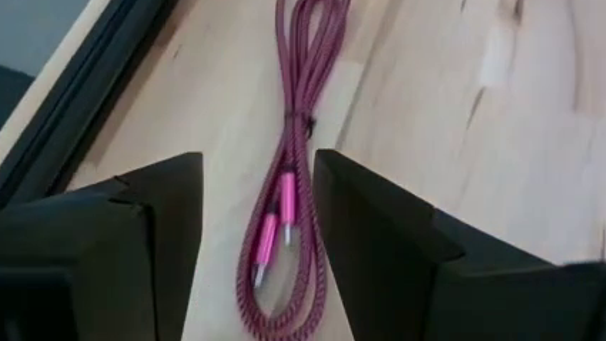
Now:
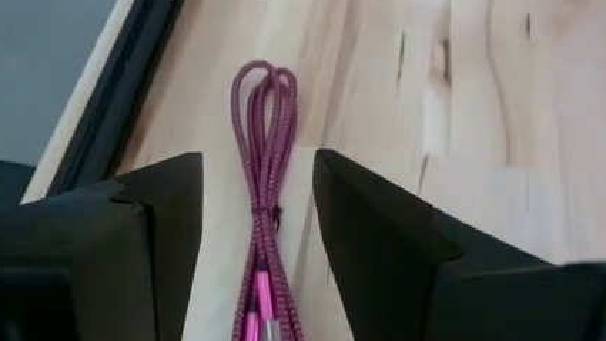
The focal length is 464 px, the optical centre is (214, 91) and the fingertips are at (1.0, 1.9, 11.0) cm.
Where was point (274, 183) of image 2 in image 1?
[311, 94]
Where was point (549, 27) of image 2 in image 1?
out of view
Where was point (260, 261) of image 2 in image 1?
[286, 164]
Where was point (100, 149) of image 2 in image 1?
[122, 41]
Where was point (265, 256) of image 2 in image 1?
[294, 159]
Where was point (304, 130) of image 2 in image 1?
[351, 45]
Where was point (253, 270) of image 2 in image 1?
[277, 173]
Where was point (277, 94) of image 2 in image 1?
[327, 6]
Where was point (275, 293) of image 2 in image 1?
[299, 196]
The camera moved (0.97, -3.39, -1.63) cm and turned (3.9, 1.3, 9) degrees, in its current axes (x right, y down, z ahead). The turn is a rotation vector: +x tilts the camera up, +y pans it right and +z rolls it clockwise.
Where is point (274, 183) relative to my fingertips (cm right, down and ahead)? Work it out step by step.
Match in image 1: (311, 94)
Lens distortion: small
Without the rotation = (311, 94) rotated by (-3.9, -1.3, -9) degrees = (302, 111)
Disparity in y = 111 - 183 = -72 px
Pixels from centre = 111 - 91 = 20 px
Depth = (focal length · move down - pixels from centre · move ahead) / disparity = (464 · (-3.39) - 20 · (-1.63)) / (-72) = (-1572.96 - (-32.6)) / (-72) = -1540.36 / (-72) = 21.4 cm
Right of the camera = (x - centre x) · depth / focal length = (274 - 214) · 21.4 / 464 = 2.8 cm
Down from the camera = (y - centre y) · depth / focal length = (183 - 91) · 21.4 / 464 = 4.2 cm
Offset = (right, down, depth) - fingertips = (2.8, 4.2, 21.4) - (1.0, 1.9, 11.0) = (1.8, 2.3, 10.4) cm
Would the fingertips close on that exact spot? no
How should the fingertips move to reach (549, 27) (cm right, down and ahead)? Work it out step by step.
Match in image 1: out of view, so can't triangulate
Depth ≈ 22.3 cm
Right of the camera ≈ 16.4 cm
Down from the camera ≈ -3.1 cm
Offset = (right, down, depth) - fingertips = (16.4, -3.1, 22.3) - (1.0, 1.9, 11.0) = (15.4, -5.0, 11.3) cm
Would the fingertips close on that exact spot? no
